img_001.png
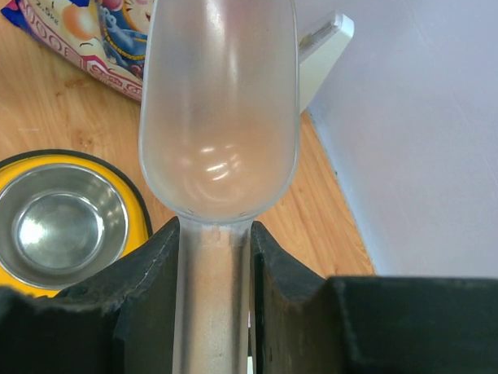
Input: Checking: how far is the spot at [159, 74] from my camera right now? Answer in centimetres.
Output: ~13.1 cm.
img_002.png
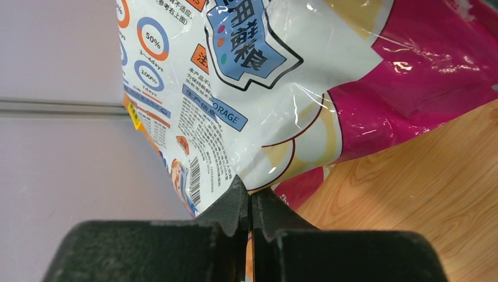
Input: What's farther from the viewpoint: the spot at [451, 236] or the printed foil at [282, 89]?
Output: The spot at [451, 236].
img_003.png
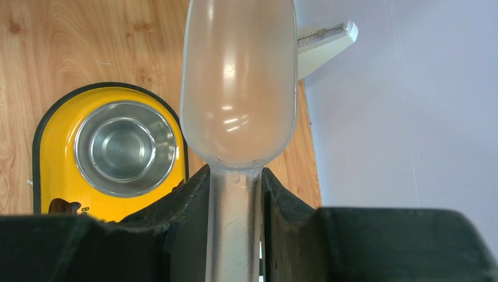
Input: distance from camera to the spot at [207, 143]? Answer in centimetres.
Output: ~12.6 cm.
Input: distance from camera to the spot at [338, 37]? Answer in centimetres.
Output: ~49.6 cm.
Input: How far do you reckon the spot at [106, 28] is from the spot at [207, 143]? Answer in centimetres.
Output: ~38.1 cm.
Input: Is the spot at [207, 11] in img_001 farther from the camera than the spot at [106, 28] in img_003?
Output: No.
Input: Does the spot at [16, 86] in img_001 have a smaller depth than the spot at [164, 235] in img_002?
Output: No.
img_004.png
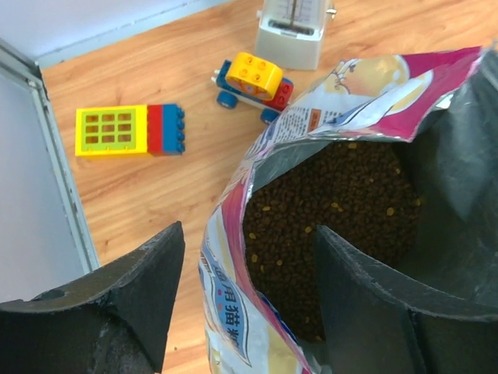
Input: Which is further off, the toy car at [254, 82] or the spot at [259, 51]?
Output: The spot at [259, 51].
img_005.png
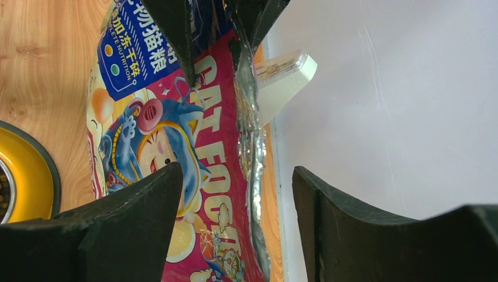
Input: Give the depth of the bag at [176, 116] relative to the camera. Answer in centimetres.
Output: ~20.1 cm.
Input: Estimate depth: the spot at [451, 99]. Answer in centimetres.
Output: ~31.6 cm.
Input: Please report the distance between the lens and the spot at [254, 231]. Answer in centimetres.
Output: ~13.9 cm.
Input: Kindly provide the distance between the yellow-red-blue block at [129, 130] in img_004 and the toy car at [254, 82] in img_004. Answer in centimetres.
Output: ~17.7 cm.
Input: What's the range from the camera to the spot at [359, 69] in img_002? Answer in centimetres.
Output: ~10.1 cm.
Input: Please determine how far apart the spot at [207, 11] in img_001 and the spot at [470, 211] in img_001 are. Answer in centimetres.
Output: ~53.7 cm.
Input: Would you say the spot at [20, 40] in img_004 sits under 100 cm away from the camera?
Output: Yes.
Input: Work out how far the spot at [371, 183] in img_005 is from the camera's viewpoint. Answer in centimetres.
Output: ~39.5 cm.
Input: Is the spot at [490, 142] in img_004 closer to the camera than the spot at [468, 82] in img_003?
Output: Yes.
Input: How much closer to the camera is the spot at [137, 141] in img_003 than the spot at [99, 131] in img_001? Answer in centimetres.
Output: 6.2 cm.
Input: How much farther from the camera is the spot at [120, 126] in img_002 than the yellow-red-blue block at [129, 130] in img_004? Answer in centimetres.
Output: 17.5 cm.
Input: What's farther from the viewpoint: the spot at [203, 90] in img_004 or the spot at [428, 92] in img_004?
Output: The spot at [203, 90] in img_004.
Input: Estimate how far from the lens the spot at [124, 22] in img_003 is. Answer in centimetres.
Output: ~41.3 cm.
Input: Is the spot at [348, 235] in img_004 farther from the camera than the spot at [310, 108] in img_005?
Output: No.
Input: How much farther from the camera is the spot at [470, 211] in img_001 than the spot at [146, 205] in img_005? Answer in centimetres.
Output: 43.3 cm.
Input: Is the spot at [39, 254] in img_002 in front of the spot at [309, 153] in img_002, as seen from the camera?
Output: No.
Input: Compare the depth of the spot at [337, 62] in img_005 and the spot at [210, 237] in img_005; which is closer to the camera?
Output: The spot at [210, 237] in img_005.
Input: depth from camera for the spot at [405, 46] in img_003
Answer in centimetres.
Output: ~52.6 cm.
